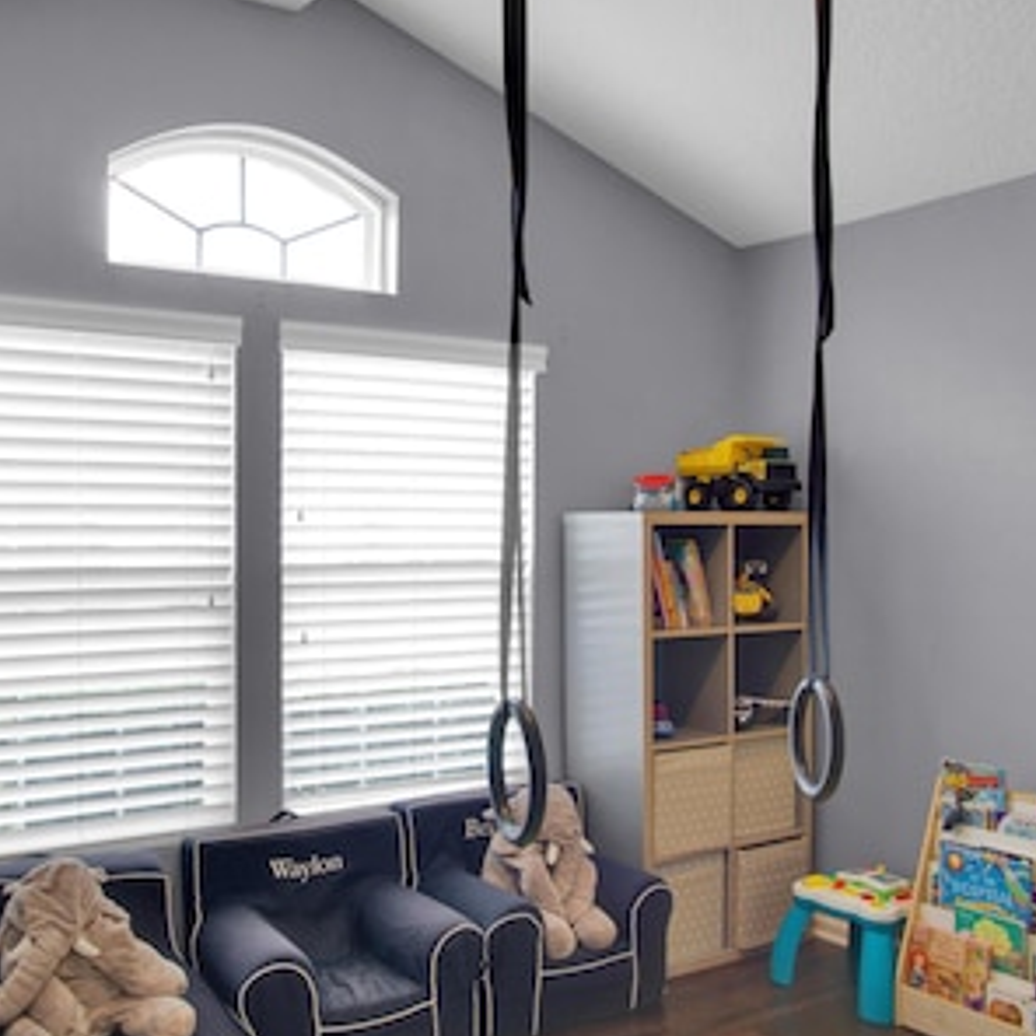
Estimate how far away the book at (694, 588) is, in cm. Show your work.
Edges: (685, 538), (704, 627)
Real span ≈ 32.2 cm
Apparent span = √((704 − 685)² + (627 − 538)²) = 91 px
Focal length ≈ 1210 px
Depth = focal length × real span / apparent span = 1210 × 32.2 / 91 = 428.2 cm
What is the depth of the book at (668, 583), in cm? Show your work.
Edges: (658, 536), (674, 630)
Real span ≈ 32.7 cm
Apparent span = √((674 − 658)² + (630 − 536)²) = 95 px
Depth = focal length × real span / apparent span = 1210 × 32.7 / 95 = 416.5 cm
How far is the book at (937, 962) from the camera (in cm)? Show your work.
Edges: (933, 926), (933, 996)
Real span ≈ 21.1 cm
Apparent span = 996 − 926 = 70 px
Depth = focal length × real span / apparent span = 1210 × 21.1 / 70 = 364.7 cm
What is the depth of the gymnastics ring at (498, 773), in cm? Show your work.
Edges: (517, 698), (516, 845)
Real span ≈ 22.3 cm
Apparent span = √((517 − 516)² + (845 − 698)²) = 147 px
Depth = focal length × real span / apparent span = 1210 × 22.3 / 147 = 183.6 cm
